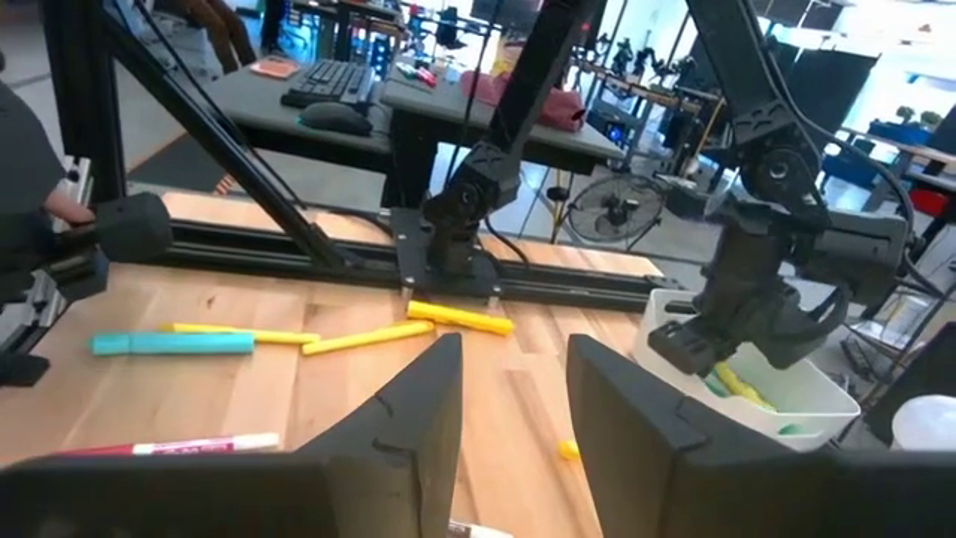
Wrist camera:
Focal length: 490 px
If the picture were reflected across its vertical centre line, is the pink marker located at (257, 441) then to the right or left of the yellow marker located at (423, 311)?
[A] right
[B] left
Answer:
[A] right
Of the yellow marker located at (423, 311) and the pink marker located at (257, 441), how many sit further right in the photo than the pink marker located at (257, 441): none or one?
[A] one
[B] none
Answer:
[A] one
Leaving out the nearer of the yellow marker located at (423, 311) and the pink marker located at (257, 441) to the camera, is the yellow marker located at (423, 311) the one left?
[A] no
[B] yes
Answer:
[B] yes
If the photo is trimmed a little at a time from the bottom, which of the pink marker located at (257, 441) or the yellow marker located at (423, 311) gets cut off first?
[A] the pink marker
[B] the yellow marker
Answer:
[A] the pink marker
